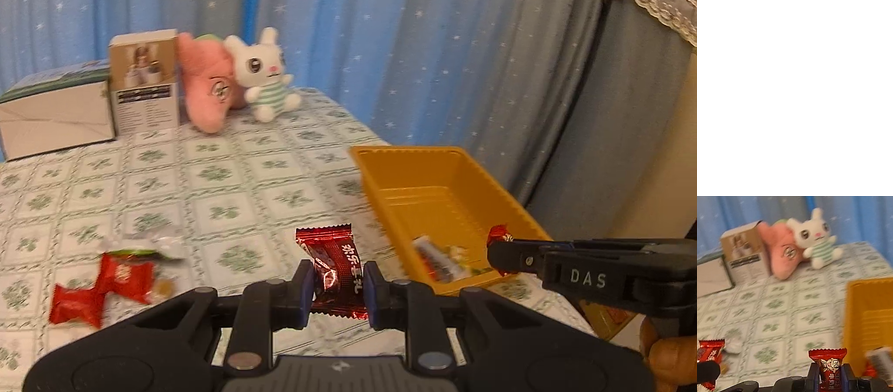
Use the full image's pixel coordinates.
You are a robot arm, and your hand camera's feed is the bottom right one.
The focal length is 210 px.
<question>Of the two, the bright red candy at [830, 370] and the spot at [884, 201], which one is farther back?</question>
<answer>The spot at [884, 201].</answer>
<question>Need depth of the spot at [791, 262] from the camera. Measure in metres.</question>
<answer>0.684 m.</answer>
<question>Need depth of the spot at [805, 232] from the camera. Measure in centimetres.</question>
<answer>64.1 cm.</answer>
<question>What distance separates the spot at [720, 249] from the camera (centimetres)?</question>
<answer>79.5 cm.</answer>
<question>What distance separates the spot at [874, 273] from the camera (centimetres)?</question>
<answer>56.4 cm.</answer>
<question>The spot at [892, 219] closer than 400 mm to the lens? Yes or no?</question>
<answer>No.</answer>
